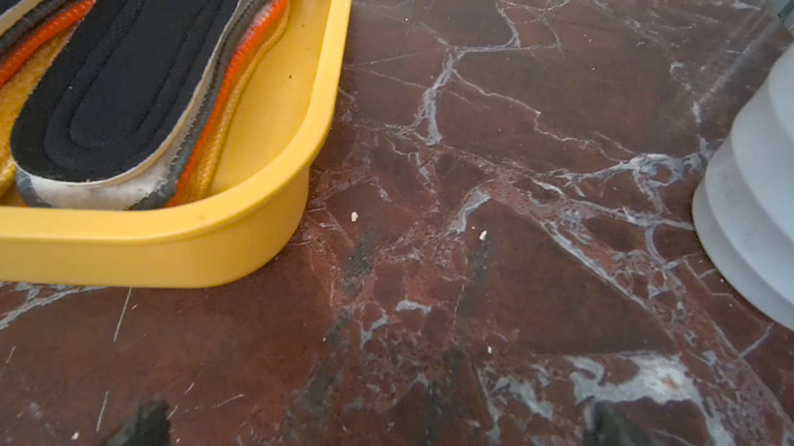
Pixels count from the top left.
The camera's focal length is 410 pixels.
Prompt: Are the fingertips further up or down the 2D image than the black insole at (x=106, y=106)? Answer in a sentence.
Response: The fingertips are further down in the 2D image.

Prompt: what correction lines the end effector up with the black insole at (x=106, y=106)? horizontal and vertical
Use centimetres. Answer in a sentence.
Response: Shift it 11.2 cm left and 3.8 cm up.

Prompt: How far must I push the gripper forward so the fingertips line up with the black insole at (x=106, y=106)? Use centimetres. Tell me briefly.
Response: Approximately 10.4 cm.

